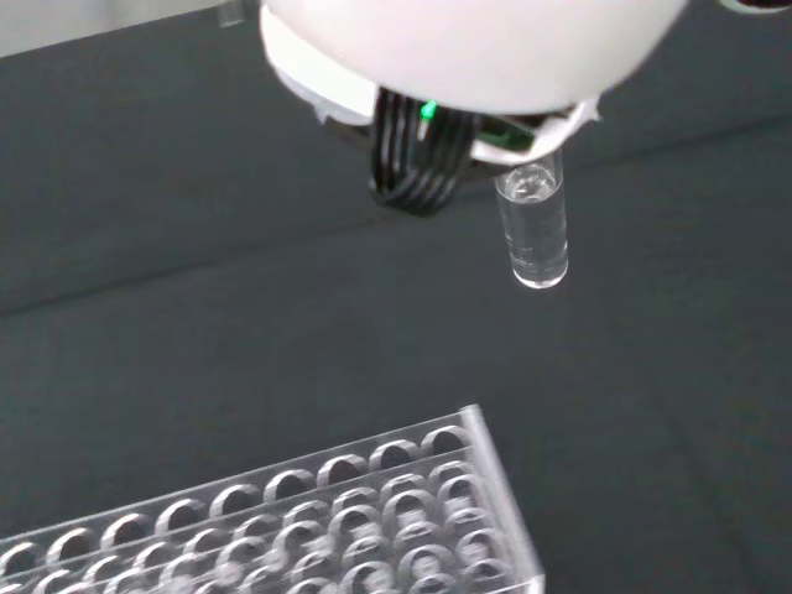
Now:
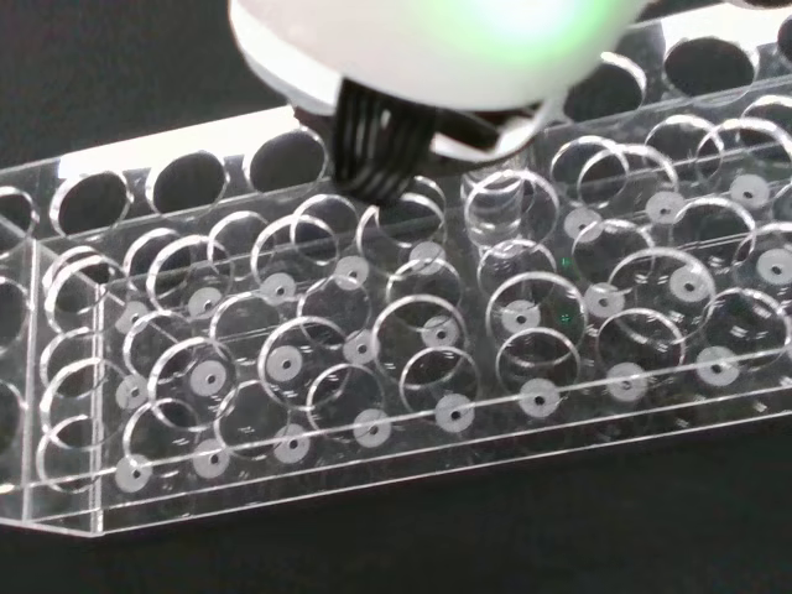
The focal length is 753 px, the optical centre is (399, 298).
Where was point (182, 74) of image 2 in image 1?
[72, 457]
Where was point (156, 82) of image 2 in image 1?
[54, 464]
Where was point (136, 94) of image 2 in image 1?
[40, 473]
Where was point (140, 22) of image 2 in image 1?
[45, 422]
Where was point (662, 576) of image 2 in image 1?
out of view
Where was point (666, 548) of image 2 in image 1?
out of view
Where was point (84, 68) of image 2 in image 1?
[4, 457]
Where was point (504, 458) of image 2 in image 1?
out of view
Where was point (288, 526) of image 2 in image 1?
out of view
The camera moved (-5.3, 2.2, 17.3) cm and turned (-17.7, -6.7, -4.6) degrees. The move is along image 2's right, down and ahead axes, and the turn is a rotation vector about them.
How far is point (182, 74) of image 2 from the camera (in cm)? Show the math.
Match in image 1: (72, 457)
Lens distortion: small
Without the rotation = (72, 457) rotated by (17.7, 6.7, 4.6) degrees = (174, 198)
Shift in y = 198 - 74 = 124 px
Pixels from centre = 198 - 298 = -100 px
Depth = (focal length · move down - pixels from centre · move ahead) / shift = (753 · 2.2 - (-100) · 17.3) / 124 = (1656.6 - (-1730)) / 124 = 3386.6 / 124 = 27.3 cm
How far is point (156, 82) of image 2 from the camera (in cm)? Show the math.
Match in image 1: (54, 464)
Lens distortion: small
Without the rotation = (54, 464) rotated by (17.7, 6.7, 4.6) degrees = (158, 203)
Shift in y = 203 - 82 = 121 px
Pixels from centre = 203 - 298 = -95 px
Depth = (focal length · move down - pixels from centre · move ahead) / shift = (753 · 2.2 - (-95) · 17.3) / 121 = (1656.6 - (-1643.5)) / 121 = 3300.1 / 121 = 27.3 cm
